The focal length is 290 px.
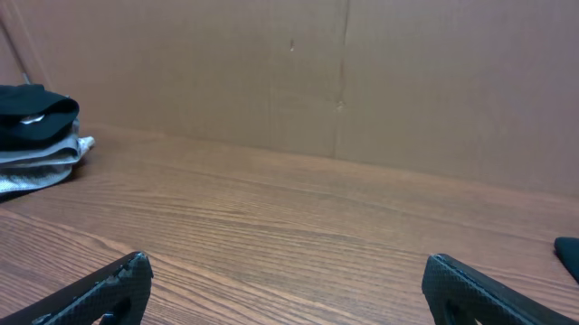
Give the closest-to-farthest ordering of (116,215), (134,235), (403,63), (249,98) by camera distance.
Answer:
(134,235), (116,215), (403,63), (249,98)

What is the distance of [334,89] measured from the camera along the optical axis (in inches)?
22.79

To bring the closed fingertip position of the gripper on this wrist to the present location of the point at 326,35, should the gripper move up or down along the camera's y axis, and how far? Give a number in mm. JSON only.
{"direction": "up", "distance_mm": 268}

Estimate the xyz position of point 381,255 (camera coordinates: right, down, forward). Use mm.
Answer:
(121, 120, 374)

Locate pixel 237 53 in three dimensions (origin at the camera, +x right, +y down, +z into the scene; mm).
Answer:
(-103, -224, 610)

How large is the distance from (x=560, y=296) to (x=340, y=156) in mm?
397

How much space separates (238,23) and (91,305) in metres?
0.602

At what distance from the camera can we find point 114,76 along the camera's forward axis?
28.95 inches

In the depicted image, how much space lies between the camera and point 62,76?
2.597ft

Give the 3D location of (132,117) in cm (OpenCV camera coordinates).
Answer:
(-41.0, -11.5, 77.5)

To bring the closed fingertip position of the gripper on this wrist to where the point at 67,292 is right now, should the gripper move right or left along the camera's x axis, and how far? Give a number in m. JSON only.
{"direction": "left", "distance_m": 0.049}

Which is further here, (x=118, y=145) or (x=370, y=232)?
(x=118, y=145)

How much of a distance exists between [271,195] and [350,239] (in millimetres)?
158

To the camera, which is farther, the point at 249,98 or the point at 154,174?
the point at 249,98

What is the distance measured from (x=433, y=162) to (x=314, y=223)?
0.993 feet

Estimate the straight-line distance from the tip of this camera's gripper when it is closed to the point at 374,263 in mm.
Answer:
301

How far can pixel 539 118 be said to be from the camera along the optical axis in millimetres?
492

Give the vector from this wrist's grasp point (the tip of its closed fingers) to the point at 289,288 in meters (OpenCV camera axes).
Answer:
(0.004, 0.106, 0.228)

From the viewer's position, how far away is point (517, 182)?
0.543 metres

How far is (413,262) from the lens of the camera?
0.362 metres

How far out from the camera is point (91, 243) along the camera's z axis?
377mm

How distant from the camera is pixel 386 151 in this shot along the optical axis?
59.7cm

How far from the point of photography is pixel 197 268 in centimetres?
34.5

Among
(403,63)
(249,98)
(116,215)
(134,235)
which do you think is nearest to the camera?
(134,235)

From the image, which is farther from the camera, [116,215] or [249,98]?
[249,98]

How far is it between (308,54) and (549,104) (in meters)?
0.416

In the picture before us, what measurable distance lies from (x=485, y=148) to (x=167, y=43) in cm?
68.4
